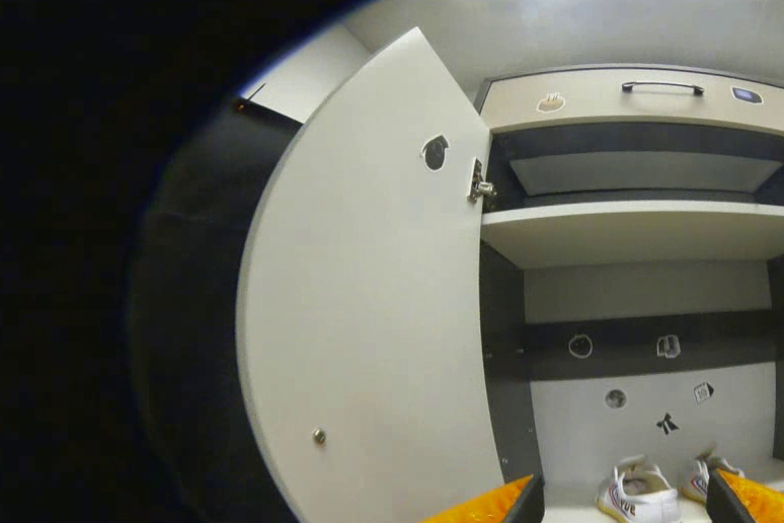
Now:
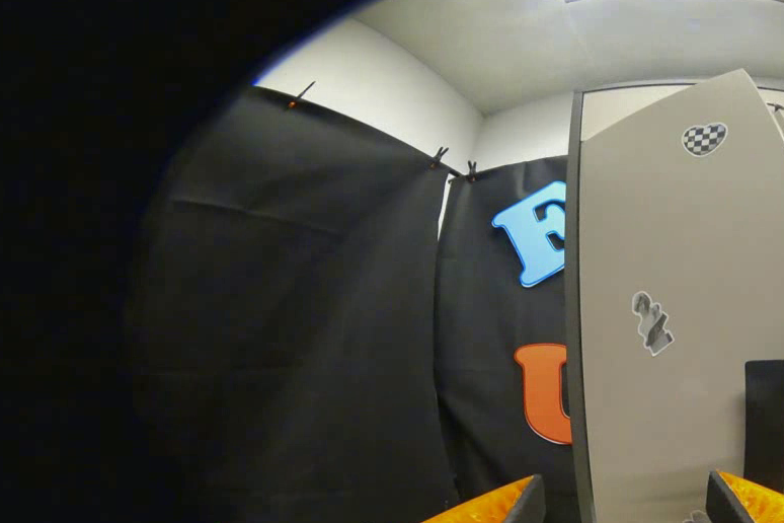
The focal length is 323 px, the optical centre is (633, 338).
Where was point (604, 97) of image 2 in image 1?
[513, 84]
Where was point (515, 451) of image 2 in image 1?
hidden
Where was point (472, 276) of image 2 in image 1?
hidden
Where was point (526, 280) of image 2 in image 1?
hidden
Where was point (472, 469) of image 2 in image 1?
hidden
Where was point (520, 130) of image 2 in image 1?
hidden
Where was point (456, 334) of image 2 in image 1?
hidden
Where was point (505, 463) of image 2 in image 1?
hidden
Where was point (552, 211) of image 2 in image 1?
hidden
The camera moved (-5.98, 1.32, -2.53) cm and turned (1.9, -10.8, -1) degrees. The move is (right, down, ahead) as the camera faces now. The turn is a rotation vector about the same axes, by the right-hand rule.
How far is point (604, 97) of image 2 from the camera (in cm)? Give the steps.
Same point in image 1: (513, 84)
Lens distortion: too large to triangulate
Estimated depth ≈ 33.5 cm
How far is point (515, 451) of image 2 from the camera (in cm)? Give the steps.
Same point in image 1: hidden, so can't triangulate
Estimated depth ≈ 76.4 cm
